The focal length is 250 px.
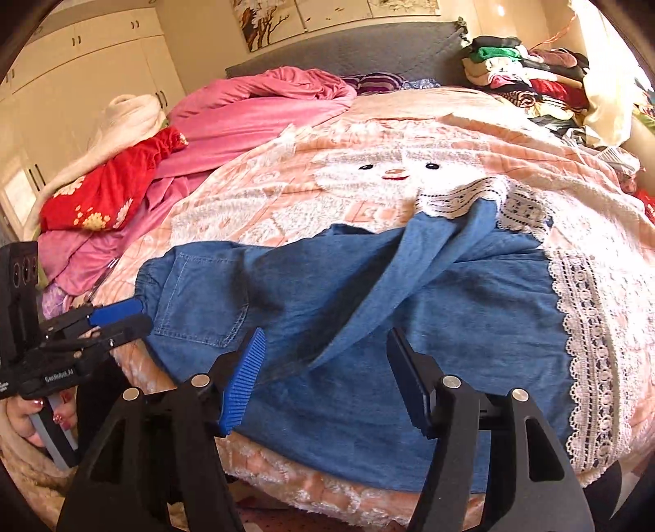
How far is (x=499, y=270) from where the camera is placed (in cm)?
18.1

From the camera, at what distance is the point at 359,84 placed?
4.703 feet

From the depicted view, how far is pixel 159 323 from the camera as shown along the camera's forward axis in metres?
0.220

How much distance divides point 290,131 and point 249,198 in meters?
0.456

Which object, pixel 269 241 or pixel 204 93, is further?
pixel 204 93

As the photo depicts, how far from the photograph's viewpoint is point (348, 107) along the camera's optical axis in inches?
40.56

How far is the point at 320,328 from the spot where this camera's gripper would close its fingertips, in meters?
0.061

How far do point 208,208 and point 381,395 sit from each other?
1.433 feet

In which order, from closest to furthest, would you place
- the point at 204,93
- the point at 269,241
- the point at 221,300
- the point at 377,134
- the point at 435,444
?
the point at 435,444, the point at 221,300, the point at 269,241, the point at 377,134, the point at 204,93

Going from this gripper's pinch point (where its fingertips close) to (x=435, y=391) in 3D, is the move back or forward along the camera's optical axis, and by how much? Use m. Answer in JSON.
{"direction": "back", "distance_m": 0.059}

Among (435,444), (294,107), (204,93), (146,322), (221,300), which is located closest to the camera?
(435,444)

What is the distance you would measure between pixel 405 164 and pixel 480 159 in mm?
140

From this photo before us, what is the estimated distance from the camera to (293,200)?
383mm

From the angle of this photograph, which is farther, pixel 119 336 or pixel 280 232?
pixel 280 232

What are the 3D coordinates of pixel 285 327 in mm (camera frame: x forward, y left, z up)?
(193, 31, -46)

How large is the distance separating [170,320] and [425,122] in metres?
0.780

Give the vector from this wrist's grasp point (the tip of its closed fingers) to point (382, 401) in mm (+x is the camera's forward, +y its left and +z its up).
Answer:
(20, -37, -52)

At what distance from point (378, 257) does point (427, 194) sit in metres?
0.154

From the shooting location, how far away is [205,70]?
1.838 m

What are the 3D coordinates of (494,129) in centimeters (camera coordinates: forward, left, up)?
(44.3, -41.8, 34.6)

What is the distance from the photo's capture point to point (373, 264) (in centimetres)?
19.5

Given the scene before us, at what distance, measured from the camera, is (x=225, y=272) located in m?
0.262

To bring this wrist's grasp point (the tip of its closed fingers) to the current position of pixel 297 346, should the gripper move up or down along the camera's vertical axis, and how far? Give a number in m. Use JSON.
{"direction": "down", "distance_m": 0.023}

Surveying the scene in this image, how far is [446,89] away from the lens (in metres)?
1.152

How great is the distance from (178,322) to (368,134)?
0.545 m

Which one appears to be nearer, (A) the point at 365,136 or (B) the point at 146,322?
(B) the point at 146,322

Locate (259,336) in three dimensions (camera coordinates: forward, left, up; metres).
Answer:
(0.113, 0.031, -0.031)
